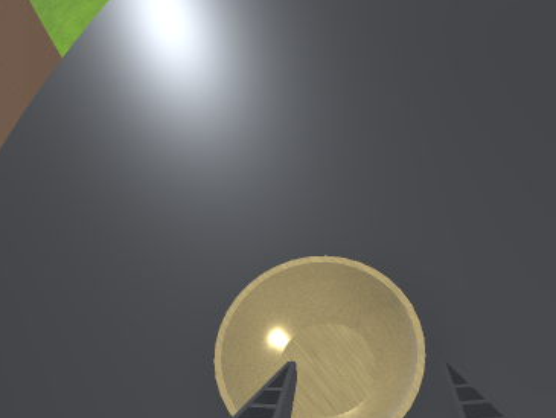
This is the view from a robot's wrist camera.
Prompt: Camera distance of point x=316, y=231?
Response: Approx. 10.1 inches

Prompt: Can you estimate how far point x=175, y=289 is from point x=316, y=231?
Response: Approx. 3.2 inches

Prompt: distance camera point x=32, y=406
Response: Approx. 9.3 inches

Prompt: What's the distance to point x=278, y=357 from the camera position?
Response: Approx. 8.7 inches

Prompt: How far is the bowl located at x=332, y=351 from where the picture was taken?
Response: Approx. 8.5 inches

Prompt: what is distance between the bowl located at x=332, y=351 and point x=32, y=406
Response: Approx. 6.8 inches

